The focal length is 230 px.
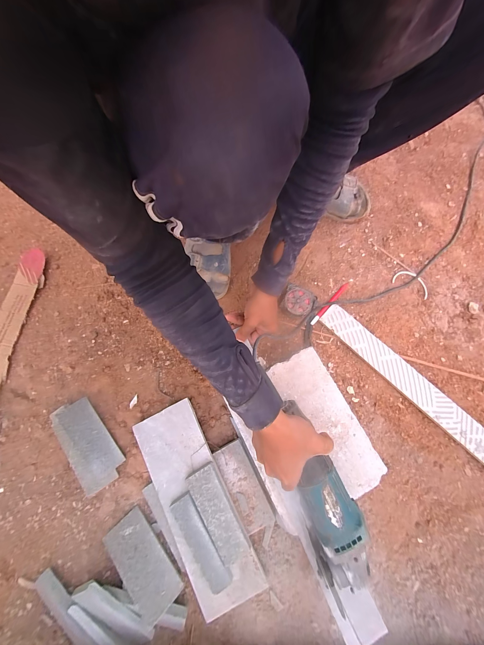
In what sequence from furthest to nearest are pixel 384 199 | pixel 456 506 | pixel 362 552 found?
1. pixel 384 199
2. pixel 456 506
3. pixel 362 552

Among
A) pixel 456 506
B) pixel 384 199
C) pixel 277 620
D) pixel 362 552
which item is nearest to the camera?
pixel 362 552

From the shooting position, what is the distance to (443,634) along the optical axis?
0.402m

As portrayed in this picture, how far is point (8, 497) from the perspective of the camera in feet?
1.499

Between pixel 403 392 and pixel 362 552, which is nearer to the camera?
pixel 362 552

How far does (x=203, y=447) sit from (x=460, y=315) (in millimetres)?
653

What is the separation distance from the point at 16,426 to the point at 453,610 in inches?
35.23

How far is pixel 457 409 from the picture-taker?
0.485m

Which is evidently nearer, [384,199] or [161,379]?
[161,379]

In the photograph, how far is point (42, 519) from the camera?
0.448 meters

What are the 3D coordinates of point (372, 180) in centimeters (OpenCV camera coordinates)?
(35.4, -38.6, 62.9)

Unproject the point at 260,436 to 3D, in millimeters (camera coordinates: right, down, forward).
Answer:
(23, 140, 286)

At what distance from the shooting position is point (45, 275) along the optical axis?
540 millimetres

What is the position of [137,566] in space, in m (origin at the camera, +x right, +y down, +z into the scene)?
(-0.179, 0.419, 0.399)

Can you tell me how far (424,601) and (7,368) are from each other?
923mm

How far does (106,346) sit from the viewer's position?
503 mm

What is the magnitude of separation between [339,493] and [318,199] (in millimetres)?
395

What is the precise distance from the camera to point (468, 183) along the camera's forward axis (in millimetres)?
631

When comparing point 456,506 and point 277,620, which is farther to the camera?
point 456,506

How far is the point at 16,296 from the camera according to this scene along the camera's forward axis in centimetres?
51.8

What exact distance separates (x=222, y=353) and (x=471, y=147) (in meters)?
0.948

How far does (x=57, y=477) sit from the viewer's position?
18.28 inches

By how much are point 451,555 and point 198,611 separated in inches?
18.54
